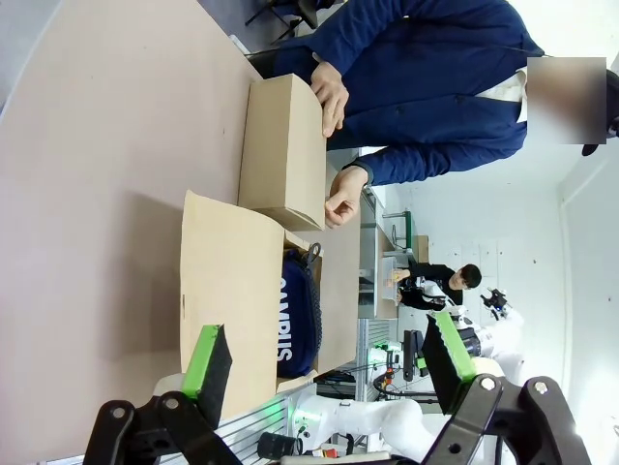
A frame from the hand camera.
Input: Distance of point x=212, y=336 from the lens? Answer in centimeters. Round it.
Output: 13
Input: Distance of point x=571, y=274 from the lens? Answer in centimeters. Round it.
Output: 308
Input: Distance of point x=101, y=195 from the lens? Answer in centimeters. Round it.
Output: 31
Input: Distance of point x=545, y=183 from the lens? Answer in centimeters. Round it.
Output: 340
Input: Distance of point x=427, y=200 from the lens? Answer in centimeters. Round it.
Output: 393
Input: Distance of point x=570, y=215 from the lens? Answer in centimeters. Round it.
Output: 318
